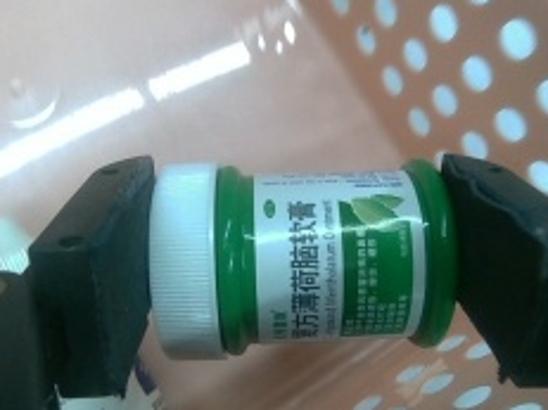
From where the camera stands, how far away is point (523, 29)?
111 mm

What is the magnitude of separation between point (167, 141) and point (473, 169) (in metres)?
0.10

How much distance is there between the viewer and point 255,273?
0.272 ft

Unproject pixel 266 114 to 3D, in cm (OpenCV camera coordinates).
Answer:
(-0.2, -3.0, 17.3)

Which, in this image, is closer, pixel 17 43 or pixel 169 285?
pixel 169 285

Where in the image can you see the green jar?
(326, 254)

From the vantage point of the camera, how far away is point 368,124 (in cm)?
17.7

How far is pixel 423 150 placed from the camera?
0.534 feet

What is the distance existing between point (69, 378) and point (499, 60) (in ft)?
0.36

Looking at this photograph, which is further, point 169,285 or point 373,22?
point 373,22

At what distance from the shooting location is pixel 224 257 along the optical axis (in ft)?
0.27

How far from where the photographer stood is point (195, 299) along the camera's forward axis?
0.08m

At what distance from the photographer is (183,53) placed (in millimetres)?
173

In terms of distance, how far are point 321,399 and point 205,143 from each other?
89 millimetres

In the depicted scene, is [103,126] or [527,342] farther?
[103,126]

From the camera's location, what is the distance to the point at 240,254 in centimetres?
8.3

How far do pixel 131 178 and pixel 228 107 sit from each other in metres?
0.09

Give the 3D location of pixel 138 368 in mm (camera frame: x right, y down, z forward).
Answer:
(-35, 43, 131)
